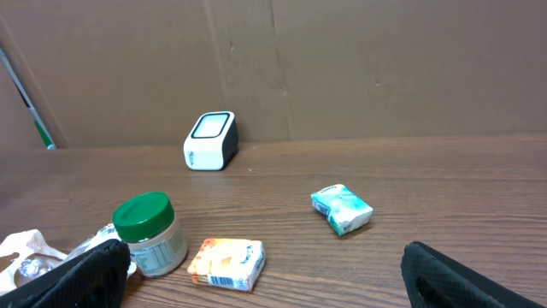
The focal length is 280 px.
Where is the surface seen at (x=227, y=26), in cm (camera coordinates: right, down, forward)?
(-9.2, -26.7, 58.6)

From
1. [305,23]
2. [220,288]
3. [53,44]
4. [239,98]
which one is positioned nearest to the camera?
[220,288]

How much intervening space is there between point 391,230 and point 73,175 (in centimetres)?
70.7

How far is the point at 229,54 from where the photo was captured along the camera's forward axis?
61.2cm

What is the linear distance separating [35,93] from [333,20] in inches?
36.96

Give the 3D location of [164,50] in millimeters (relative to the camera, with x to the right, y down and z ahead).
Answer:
(-253, -244, 654)

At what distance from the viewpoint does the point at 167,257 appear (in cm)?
33.0

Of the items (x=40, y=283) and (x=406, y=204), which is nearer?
(x=40, y=283)

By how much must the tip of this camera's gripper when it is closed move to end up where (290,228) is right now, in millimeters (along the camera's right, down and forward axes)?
(26, 70, 286)

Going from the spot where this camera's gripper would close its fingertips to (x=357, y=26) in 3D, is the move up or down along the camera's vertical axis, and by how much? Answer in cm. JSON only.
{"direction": "up", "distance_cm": 27.1}

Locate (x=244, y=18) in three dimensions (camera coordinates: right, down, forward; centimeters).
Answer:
(-5.6, -27.7, 57.0)

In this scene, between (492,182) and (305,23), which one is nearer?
(492,182)

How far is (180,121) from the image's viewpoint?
2.410ft

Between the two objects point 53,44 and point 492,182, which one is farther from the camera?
point 53,44

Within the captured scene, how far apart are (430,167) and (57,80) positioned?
998mm

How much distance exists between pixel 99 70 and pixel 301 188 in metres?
0.651

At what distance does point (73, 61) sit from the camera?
0.760 meters

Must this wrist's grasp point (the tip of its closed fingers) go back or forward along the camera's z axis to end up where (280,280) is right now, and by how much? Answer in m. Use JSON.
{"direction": "forward", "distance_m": 0.213}

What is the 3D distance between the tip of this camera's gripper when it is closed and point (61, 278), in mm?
58

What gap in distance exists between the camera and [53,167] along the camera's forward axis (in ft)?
2.443

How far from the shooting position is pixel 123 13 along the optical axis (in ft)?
2.118

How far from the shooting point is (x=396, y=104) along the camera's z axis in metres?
0.561

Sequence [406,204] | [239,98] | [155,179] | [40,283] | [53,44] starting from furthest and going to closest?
[53,44] → [239,98] → [155,179] → [406,204] → [40,283]

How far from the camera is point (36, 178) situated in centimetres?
68.8

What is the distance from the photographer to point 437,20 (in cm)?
47.8

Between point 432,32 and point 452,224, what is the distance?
0.343 m

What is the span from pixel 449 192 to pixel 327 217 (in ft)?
0.630
